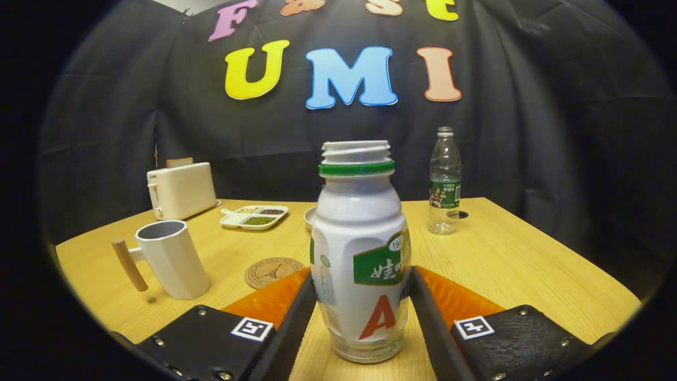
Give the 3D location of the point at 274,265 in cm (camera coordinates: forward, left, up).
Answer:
(30.4, 9.6, -12.5)

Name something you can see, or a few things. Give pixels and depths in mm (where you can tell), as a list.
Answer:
- round brown coaster (273, 271): 285 mm
- white juice bottle (360, 221): 99 mm
- white toaster (182, 189): 621 mm
- wooden table (511, 269): 228 mm
- white cup (172, 259)
- clear water bottle (444, 180)

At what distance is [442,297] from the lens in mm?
94

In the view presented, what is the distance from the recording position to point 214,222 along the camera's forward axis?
566mm

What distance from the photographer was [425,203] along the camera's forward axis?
2.026ft

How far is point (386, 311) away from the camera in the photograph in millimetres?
107

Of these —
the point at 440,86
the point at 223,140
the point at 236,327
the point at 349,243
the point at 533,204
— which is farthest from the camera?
the point at 223,140

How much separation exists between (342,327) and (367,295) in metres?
0.04

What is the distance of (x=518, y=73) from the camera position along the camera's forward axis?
1.881ft

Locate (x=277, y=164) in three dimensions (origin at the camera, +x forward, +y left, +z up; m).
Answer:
(0.935, 0.262, 0.125)

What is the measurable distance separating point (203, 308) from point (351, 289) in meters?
0.07

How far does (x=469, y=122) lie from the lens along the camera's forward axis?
78.3cm

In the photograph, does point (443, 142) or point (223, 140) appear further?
point (223, 140)

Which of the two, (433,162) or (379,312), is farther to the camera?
(433,162)

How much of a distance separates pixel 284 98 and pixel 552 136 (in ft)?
3.61

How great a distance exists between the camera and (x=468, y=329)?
0.06m

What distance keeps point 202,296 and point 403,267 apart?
0.879 ft

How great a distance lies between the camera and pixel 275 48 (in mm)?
834
